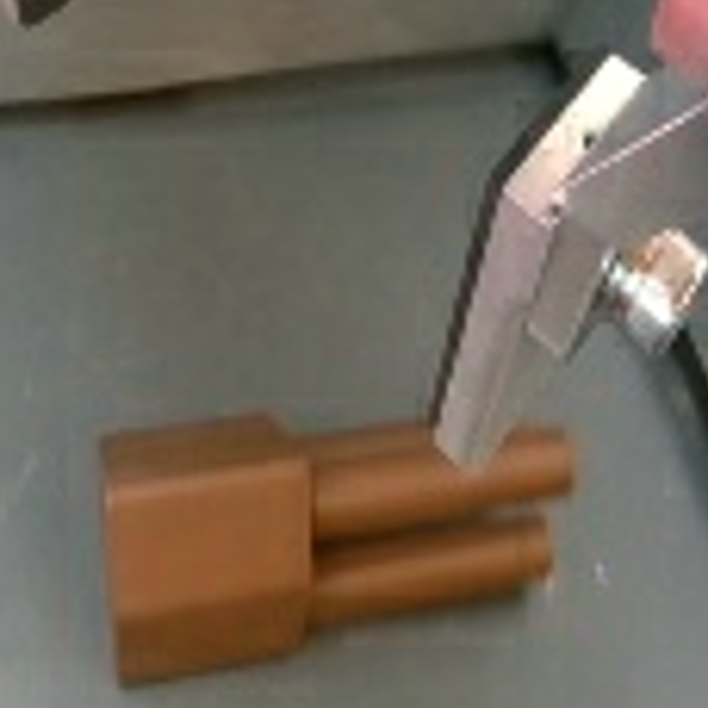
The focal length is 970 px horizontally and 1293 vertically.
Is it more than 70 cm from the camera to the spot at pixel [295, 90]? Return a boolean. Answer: false
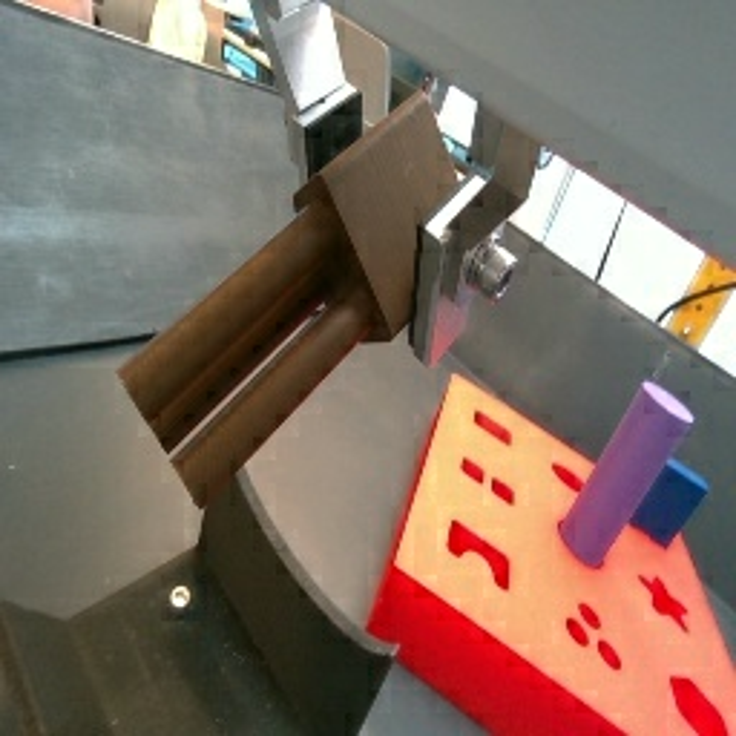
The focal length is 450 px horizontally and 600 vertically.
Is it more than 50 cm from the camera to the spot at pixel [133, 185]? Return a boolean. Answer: false
